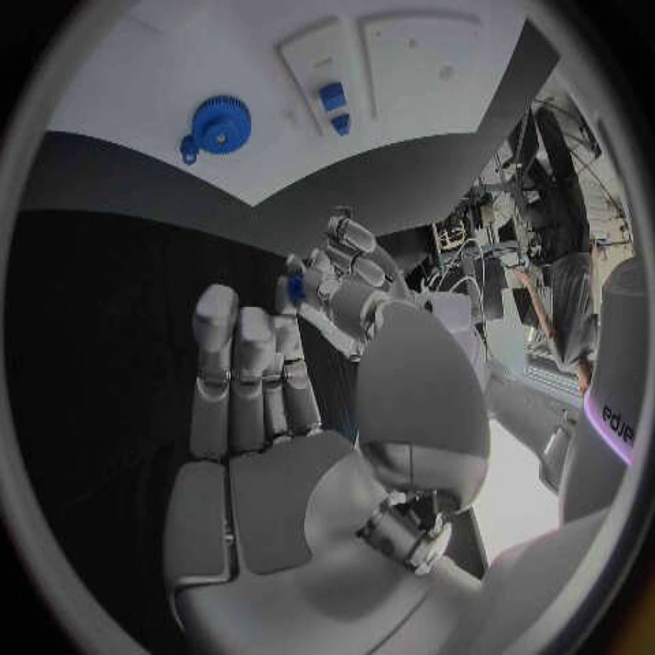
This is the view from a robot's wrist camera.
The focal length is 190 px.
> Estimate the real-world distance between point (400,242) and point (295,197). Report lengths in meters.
1.185
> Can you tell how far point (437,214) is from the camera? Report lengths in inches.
18.9
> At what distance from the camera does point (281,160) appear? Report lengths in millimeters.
213
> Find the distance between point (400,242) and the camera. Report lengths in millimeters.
1261
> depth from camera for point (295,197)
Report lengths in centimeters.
31.8
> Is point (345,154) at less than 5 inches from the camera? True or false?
False.
